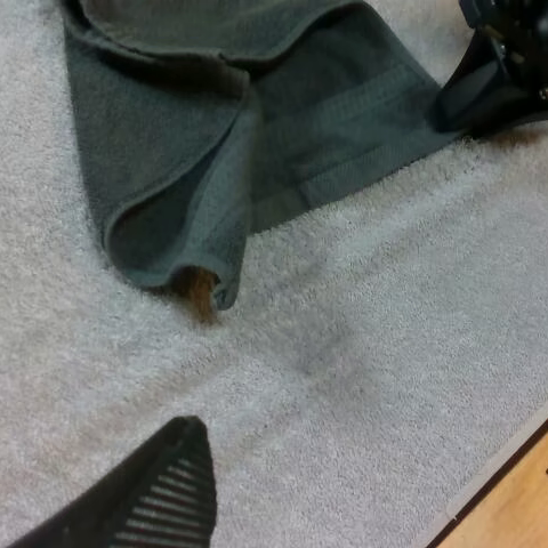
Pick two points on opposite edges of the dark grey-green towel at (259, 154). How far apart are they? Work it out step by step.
Real size ≈ 21.2 cm
Endpoints: (80, 154), (425, 154)
Size in the image = 425 - 80 = 345 px
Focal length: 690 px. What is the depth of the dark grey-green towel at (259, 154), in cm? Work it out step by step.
Distance from the camera = focal length × real size / size in the image = 690 × 21.2 / 345 = 42.4 cm
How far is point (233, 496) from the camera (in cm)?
34.1
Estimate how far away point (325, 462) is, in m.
0.36
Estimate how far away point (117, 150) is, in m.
0.40
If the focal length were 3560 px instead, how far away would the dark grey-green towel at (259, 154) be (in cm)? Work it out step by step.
Distance from the camera = focal length × real size / size in the image = 3560 × 21.2 / 345 = 218.8 cm
